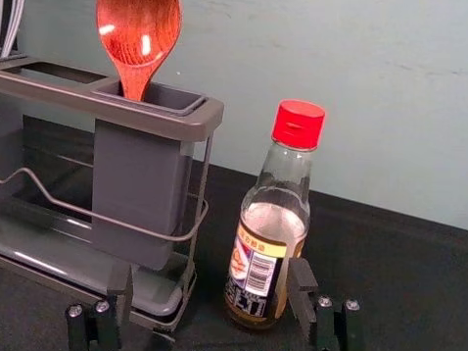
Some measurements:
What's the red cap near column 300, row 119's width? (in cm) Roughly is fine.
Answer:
3
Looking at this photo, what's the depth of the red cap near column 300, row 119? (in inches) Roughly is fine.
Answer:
9
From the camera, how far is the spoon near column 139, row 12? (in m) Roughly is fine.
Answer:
0.26
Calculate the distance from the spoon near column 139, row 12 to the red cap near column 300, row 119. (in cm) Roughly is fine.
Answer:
13
